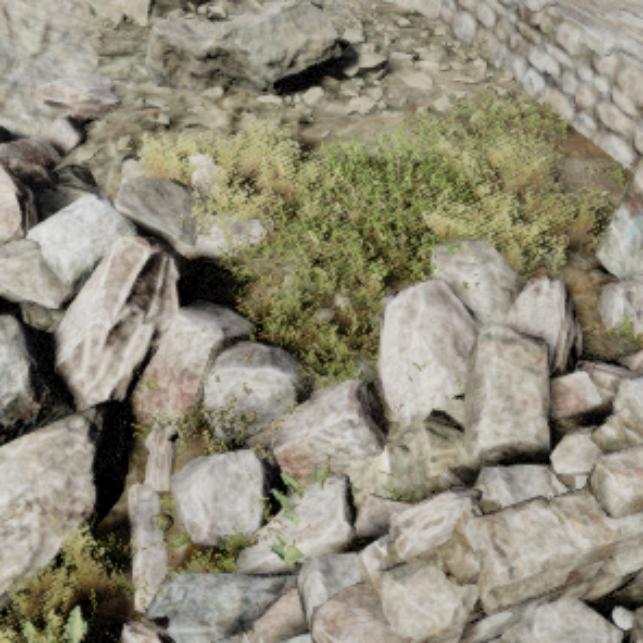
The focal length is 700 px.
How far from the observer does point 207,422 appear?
278cm

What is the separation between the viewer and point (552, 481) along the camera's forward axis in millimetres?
1829

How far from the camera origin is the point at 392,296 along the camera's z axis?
115 inches

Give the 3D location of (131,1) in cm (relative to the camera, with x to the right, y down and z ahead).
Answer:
(-154, -261, 539)

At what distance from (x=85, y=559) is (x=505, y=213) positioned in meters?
2.24

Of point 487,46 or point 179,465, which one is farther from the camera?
point 487,46

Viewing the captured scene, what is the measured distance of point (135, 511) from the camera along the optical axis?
2.57 meters

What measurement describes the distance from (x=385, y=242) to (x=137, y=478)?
4.86ft

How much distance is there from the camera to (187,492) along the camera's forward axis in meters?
2.41

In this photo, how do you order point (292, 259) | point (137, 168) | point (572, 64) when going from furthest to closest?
point (572, 64)
point (137, 168)
point (292, 259)

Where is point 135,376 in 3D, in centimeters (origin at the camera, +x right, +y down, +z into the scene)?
(-73, 20, 282)

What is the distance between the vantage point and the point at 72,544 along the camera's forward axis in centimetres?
239

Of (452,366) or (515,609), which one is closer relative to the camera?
(515,609)

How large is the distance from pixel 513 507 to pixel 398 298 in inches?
51.4

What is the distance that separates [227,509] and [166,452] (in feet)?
1.42

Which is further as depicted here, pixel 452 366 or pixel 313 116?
pixel 313 116

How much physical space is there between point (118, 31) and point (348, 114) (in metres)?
2.28

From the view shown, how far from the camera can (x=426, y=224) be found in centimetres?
346

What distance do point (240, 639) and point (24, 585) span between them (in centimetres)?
85

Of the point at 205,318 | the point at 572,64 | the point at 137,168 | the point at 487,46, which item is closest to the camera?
the point at 205,318

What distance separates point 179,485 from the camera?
2494 millimetres

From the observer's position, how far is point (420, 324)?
9.15ft

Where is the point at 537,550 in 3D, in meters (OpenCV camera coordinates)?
(0.50, 0.51, 1.65)
